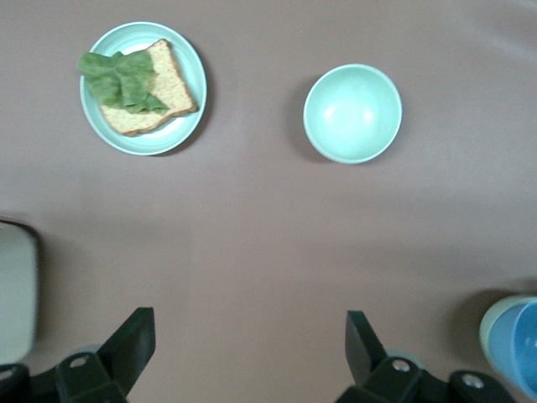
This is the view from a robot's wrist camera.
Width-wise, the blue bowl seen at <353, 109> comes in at 13 cm.
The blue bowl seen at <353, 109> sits 49 cm from the camera.
